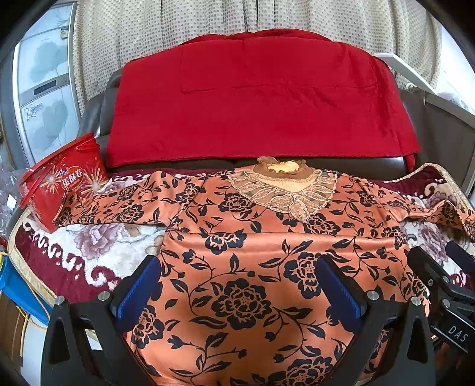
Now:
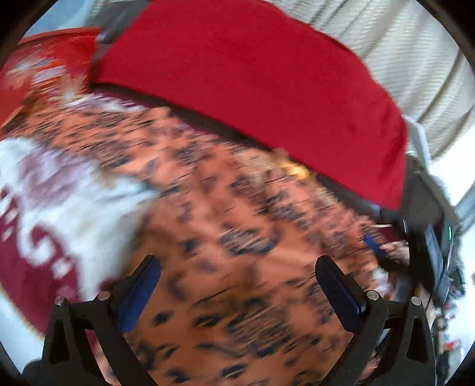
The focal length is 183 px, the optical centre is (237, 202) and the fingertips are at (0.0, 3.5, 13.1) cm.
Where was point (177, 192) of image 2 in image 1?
[177, 223]
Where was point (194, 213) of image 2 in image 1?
[189, 233]
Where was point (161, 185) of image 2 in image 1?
[166, 222]
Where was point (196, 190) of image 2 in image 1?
[190, 218]
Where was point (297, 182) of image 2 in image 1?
[289, 177]
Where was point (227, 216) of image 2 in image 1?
[216, 228]
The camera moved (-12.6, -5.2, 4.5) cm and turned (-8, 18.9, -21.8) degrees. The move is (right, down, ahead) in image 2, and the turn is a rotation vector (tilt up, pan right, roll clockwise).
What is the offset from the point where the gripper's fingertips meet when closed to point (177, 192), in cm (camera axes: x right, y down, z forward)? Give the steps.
In image 1: (177, 223)
Lens distortion: small
Without the rotation = (177, 223) rotated by (8, -18.9, 21.8) degrees = (101, 158)
Shift in x = 101 − 177 = -76 px
Pixels from centre = 101 − 237 = -136 px
Depth = (focal length × move right − pixels from centre × move ahead) / shift = (183 × (-12.6) − (-136) × 4.5) / (-76) = (-2305.8 − (-612)) / (-76) = -1693.8 / (-76) = 22.3 cm
Right of the camera ≈ -7.6 cm
Down from the camera ≈ -1.3 cm
From the fingertips = (right, down, depth) − fingertips = (-7.6, -1.3, 22.3) − (0.0, 3.5, 13.1) = (-7.6, -4.8, 9.2) cm
If I closed now, would that point be between the fingertips? no
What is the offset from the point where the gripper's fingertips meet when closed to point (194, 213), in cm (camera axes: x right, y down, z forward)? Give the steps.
In image 1: (189, 233)
Lens distortion: small
Without the rotation = (189, 233) rotated by (8, -18.9, 21.8) degrees = (113, 175)
Shift in x = 113 − 194 = -81 px
Pixels from centre = 113 − 237 = -124 px
Depth = (focal length × move right − pixels from centre × move ahead) / shift = (183 × (-12.6) − (-124) × 4.5) / (-81) = (-2305.8 − (-558)) / (-81) = -1747.8 / (-81) = 21.6 cm
Right of the camera = (x − centre x) × depth / focal length = (194 − 237) × 21.6 / 183 = -5.1 cm
Down from the camera = (y − centre y) × depth / focal length = (213 − 202) × 21.6 / 183 = 1.3 cm
From the fingertips = (right, down, depth) − fingertips = (-5.1, 1.3, 21.6) − (0.0, 3.5, 13.1) = (-5.1, -2.2, 8.5) cm
If I closed now, would that point be between the fingertips? no
